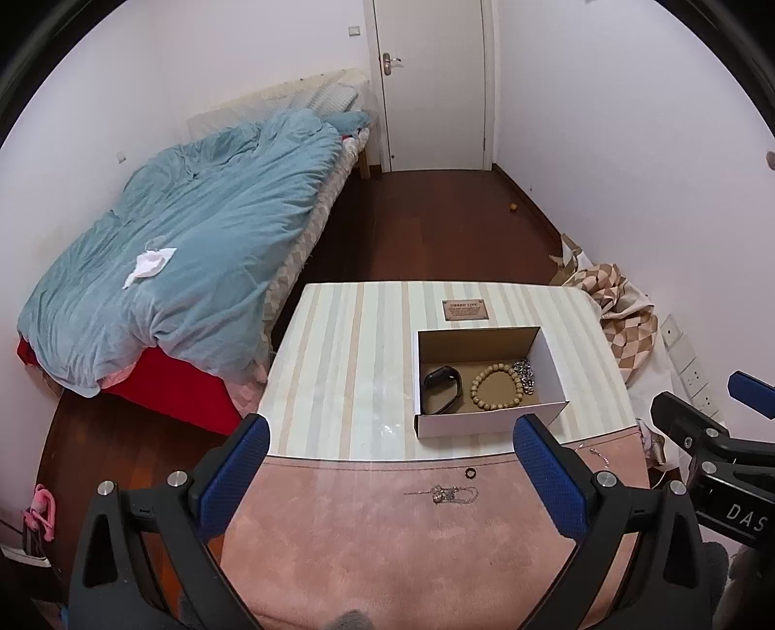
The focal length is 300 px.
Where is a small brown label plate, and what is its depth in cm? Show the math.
Pixel: (465, 310)
Endpoints: (443, 311), (486, 309)
Size in pixels = sqrt((486 - 443)^2 + (311 - 309)^2) = 43 px
Real size ≈ 7.6 cm
Distance = focal length * real size / size in pixels = 300 * 7.6 / 43 = 53.0 cm
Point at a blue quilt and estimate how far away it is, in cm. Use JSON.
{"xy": [183, 262], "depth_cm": 41.5}
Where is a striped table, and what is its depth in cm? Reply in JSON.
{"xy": [338, 369], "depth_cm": 43.8}
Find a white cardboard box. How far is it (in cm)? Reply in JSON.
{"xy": [489, 424], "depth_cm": 32.5}
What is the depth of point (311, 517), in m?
0.29
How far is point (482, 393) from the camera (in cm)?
38.8
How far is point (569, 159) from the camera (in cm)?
105.5
